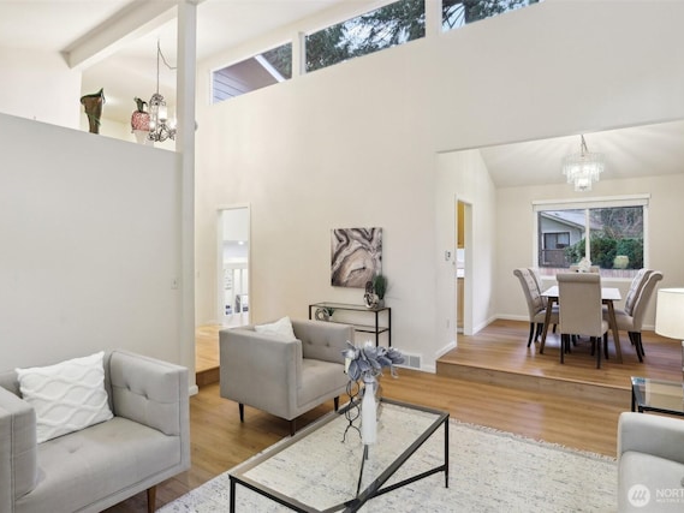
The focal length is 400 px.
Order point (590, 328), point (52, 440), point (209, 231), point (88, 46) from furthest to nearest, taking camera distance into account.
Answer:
point (209, 231) > point (88, 46) > point (590, 328) > point (52, 440)

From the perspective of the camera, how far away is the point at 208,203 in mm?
6727

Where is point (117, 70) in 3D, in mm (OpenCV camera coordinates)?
(-3396, -2821, 6183)

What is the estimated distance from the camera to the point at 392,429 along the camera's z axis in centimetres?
220

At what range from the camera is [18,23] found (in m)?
4.35

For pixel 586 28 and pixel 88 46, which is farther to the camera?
pixel 88 46

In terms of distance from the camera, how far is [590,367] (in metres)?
4.23

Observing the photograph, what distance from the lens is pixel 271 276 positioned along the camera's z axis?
5.96m

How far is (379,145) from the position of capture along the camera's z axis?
494cm

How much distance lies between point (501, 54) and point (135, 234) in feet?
13.0

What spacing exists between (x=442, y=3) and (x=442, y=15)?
17cm

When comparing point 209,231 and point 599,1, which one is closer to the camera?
point 599,1

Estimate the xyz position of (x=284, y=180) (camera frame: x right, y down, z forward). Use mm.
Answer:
(-824, -1089, 5800)

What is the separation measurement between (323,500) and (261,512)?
674mm

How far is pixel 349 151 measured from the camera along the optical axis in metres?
5.19

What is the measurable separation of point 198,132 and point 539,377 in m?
6.16

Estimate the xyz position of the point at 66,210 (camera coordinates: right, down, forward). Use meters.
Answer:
(-2.04, -0.34, 3.04)

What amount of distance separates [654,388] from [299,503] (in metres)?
2.36

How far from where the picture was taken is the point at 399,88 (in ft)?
15.7

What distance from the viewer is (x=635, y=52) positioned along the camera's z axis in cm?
349

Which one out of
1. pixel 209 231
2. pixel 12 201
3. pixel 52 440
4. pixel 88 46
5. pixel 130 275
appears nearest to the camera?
pixel 52 440

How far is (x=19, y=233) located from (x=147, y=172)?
1.09m

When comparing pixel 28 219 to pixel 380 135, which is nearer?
pixel 28 219
